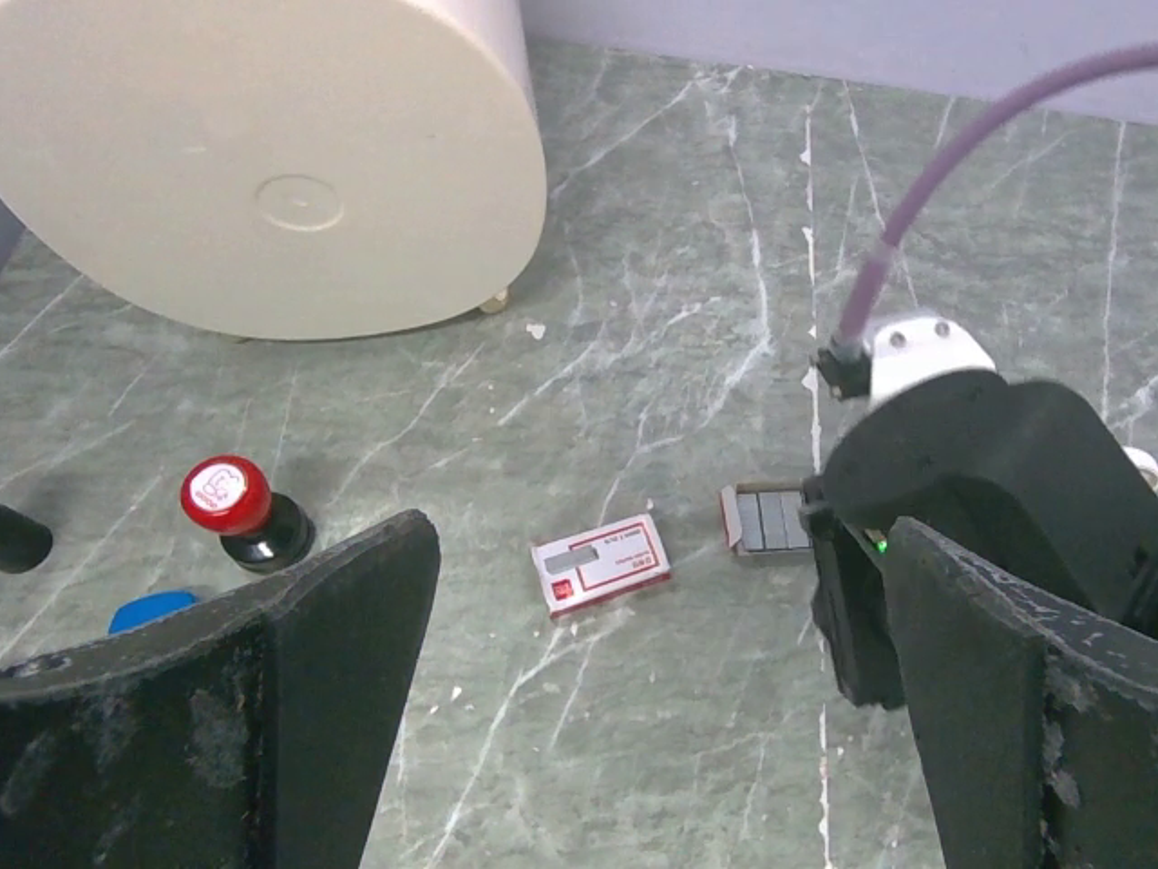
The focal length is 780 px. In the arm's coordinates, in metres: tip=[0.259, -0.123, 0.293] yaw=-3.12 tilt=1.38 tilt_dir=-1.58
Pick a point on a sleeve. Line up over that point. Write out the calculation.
Sleeve: at (603, 563)
Going straight down, the gripper lands at: (594, 730)
Gap right in the picture ≈ -0.001 m
Gap up in the picture ≈ 0.083 m
Picture right, in the arm's axes = (cos(yaw), sin(yaw)) = (cos(-3.12), sin(-3.12)) = (-1.000, -0.022)
Picture up, in the arm's axes = (-sin(yaw), cos(yaw)) = (0.022, -1.000)
Move = gap right × picture right + gap up × picture up = -0.001 × (-1.000, -0.022) + 0.083 × (0.022, -1.000) = (0.003, -0.083) m
Goal = tip + move = (0.259, -0.123) + (0.003, -0.083) = (0.262, -0.206) m
Distance to move = √(0.003² + (-0.083)²) = 0.083 m
Lined up before the move (within 0.02 m)? 0.083 ≥ 0.02, so no
